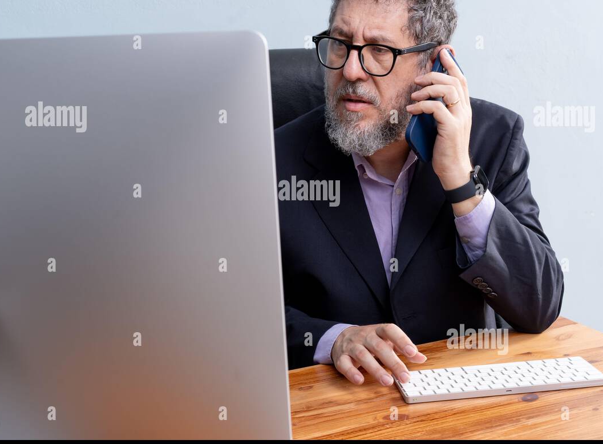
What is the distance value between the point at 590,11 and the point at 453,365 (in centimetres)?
184

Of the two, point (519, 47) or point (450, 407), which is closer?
point (450, 407)

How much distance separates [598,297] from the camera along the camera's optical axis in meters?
2.52

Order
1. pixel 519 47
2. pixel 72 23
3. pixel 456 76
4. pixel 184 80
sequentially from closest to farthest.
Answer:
1. pixel 184 80
2. pixel 456 76
3. pixel 72 23
4. pixel 519 47

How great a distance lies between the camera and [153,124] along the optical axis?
519mm

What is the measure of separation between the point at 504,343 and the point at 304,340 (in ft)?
1.13

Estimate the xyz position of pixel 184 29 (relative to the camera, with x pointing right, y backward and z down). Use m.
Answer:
(-0.35, -1.88, -0.57)

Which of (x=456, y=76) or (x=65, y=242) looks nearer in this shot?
(x=65, y=242)

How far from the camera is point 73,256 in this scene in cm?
53

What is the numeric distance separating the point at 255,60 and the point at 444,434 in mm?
509

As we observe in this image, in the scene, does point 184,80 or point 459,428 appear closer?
point 184,80

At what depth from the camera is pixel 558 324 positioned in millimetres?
1175

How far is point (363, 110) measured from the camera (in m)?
1.28

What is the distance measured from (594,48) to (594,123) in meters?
0.28

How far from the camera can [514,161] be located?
132cm

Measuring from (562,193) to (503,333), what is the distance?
1.44m

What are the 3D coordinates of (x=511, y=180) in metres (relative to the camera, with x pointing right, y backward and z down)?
(0.44, -1.32, -0.09)

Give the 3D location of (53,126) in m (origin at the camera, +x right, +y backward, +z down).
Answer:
(-0.20, -0.52, -0.08)

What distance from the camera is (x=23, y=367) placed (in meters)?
0.56

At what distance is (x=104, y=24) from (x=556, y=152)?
1659mm

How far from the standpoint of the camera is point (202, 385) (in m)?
0.55

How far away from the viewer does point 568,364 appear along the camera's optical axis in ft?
3.06
